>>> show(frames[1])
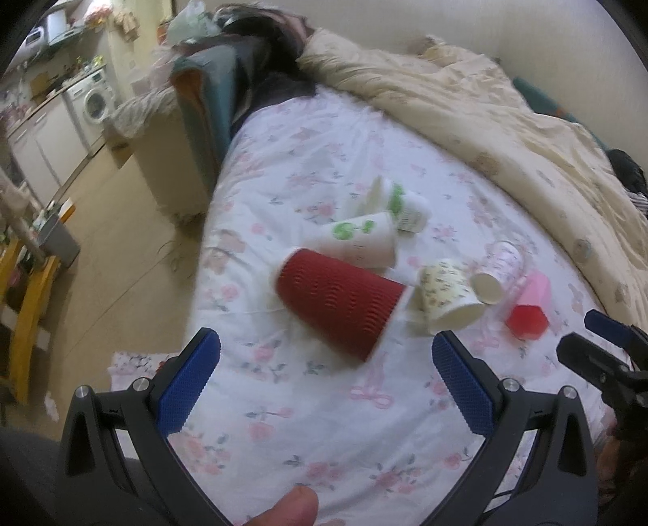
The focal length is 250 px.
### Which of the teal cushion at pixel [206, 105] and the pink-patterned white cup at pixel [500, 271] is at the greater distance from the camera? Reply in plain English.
Ranking the teal cushion at pixel [206, 105] and the pink-patterned white cup at pixel [500, 271] by depth, the farther comes out as the teal cushion.

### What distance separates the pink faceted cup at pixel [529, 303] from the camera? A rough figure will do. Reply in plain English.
From where the picture was taken, the pink faceted cup at pixel [529, 303] is about 24 centimetres away.

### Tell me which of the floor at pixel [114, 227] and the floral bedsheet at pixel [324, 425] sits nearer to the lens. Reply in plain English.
In the comparison between the floor at pixel [114, 227] and the floral bedsheet at pixel [324, 425], the closer to the camera is the floral bedsheet.

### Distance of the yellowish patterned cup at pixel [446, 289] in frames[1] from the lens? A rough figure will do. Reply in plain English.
The depth of the yellowish patterned cup at pixel [446, 289] in frames[1] is 24 centimetres.

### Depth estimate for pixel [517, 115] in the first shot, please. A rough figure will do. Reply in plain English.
Relative to the camera, pixel [517, 115] in the first shot sits at a depth of 59 centimetres.

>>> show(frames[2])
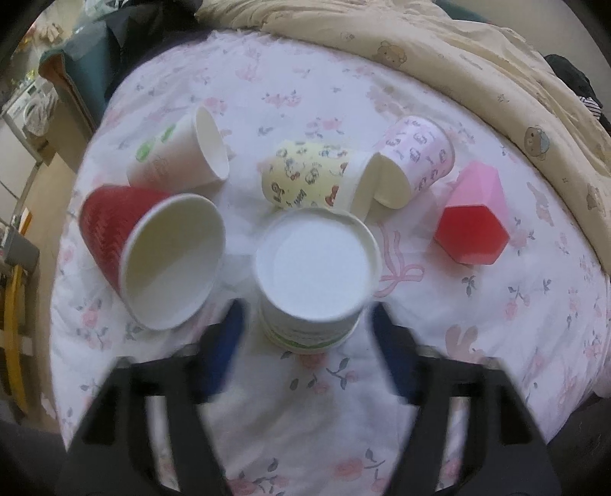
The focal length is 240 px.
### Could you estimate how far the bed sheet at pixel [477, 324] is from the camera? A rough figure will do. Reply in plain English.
The image puts the bed sheet at pixel [477, 324] at a depth of 15 centimetres.

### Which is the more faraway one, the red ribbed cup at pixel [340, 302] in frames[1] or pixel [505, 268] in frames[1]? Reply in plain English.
Of the two, the red ribbed cup at pixel [340, 302] in frames[1] and pixel [505, 268] in frames[1], the farther is pixel [505, 268] in frames[1].

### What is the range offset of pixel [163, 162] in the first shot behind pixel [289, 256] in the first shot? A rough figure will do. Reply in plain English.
The additional distance from the camera to pixel [163, 162] in the first shot, beyond pixel [289, 256] in the first shot, is 38 centimetres.

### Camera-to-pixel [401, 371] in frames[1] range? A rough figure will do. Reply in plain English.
Pixel [401, 371] in frames[1] lies at roughly 24 centimetres from the camera.

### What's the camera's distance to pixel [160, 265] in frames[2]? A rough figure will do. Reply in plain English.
Pixel [160, 265] in frames[2] appears at a camera distance of 12 centimetres.

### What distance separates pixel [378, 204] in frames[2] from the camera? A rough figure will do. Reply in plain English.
Relative to the camera, pixel [378, 204] in frames[2] sits at a depth of 20 centimetres.

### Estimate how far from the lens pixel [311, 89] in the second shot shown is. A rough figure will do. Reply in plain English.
As far as I can tell, pixel [311, 89] in the second shot shown is 28 centimetres from the camera.

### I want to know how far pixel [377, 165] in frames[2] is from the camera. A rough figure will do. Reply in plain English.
As far as I can tell, pixel [377, 165] in frames[2] is 15 centimetres from the camera.

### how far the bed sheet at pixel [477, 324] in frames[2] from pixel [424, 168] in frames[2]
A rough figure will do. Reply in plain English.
A string stretched from the bed sheet at pixel [477, 324] in frames[2] to pixel [424, 168] in frames[2] would measure 14 centimetres.

